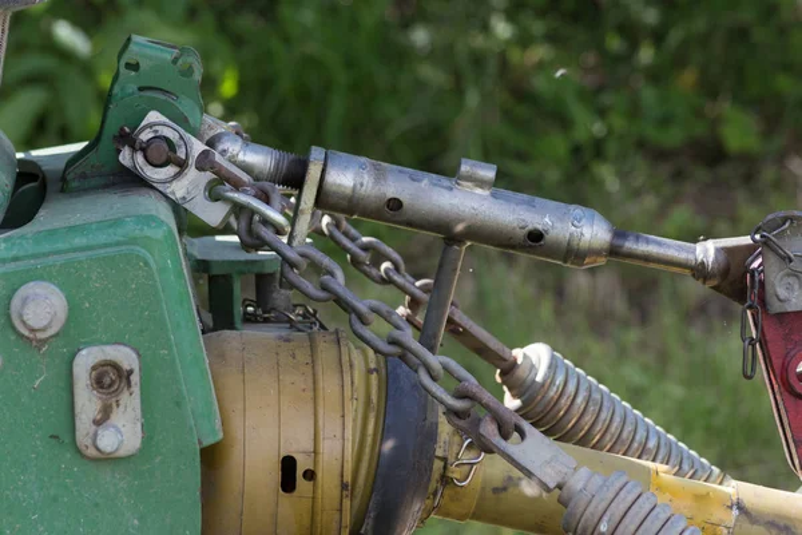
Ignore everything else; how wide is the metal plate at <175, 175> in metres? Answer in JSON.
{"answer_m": 0.05}
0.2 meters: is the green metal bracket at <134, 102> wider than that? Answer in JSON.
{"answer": false}
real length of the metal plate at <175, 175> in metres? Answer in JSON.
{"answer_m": 0.10}
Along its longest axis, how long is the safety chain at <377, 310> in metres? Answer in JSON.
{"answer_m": 0.28}
